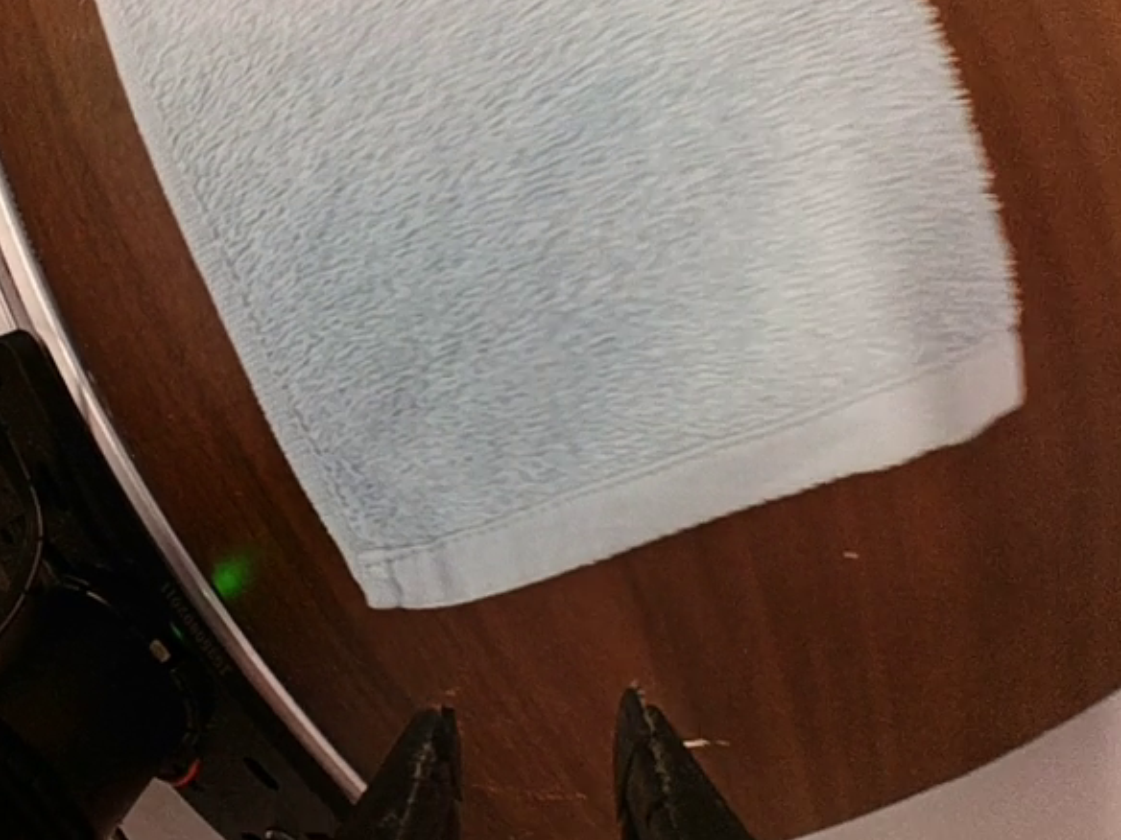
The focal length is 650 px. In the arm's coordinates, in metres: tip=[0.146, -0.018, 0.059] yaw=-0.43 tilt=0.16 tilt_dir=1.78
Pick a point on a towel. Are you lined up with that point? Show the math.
Towel: at (597, 244)
Spot straight below the gripper: (560, 559)
Offset right in the image ~ 0.008 m
Offset up in the image ~ 0.071 m
Image right, in the arm's axes = (cos(yaw), sin(yaw)) = (cos(-0.43), sin(-0.43)) = (0.909, -0.417)
Image up, in the arm's axes = (-sin(yaw), cos(yaw)) = (0.417, 0.909)
Move = offset right * image right + offset up * image up = 0.008 * (0.909, -0.417) + 0.071 * (0.417, 0.909) = (0.037, 0.061) m
Target = tip + move = (0.146, -0.018) + (0.037, 0.061) = (0.183, 0.043) m
Distance to move = sqrt(0.037**2 + 0.061**2) = 0.071 m
Lined up (within 0.02 m)? 0.071 >= 0.02, so no
